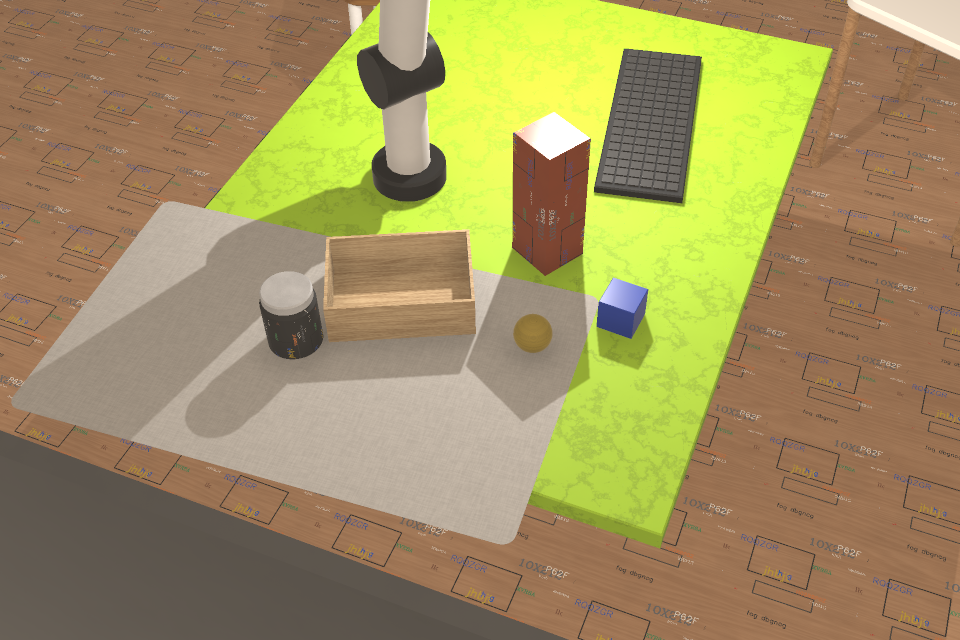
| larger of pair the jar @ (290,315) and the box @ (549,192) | the box |
